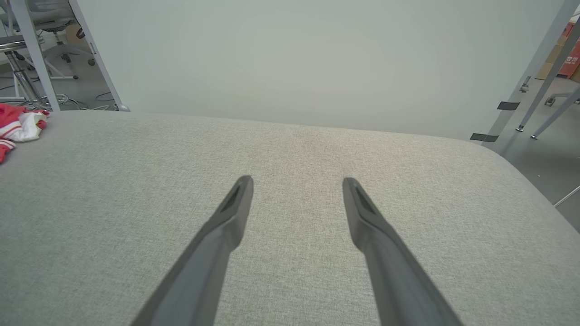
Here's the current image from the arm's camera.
**Question:** Between the surface at (x=406, y=142) and the surface at (x=531, y=237), which is nearer the lens?
**Answer:** Should be the surface at (x=531, y=237).

**Question:** Quick one: depth of the surface at (x=171, y=117) in metres?
**Answer:** Maybe 0.479 m.

**Question:** Range to the surface at (x=402, y=161) in metres?
**Answer:** I'd say 0.358 m.

**Question:** How far is the surface at (x=404, y=63) from where the picture was taken in metres?
**Answer:** About 0.526 m.

**Question:** How far apart are the surface at (x=406, y=142) and the surface at (x=402, y=161) in real space, point to point in metres?
**Answer:** I'd say 0.080 m.

**Question:** Work out how far the surface at (x=443, y=88) is from the camera's viewpoint. I need it in metres.
**Answer:** Approximately 0.539 m.

**Question:** What's the range from the camera to the surface at (x=258, y=141) in metres?
**Answer:** 0.392 m or so.

**Question:** How far is it from the surface at (x=404, y=63) over to the surface at (x=258, y=141) in metres?
**Answer:** It's about 0.410 m.

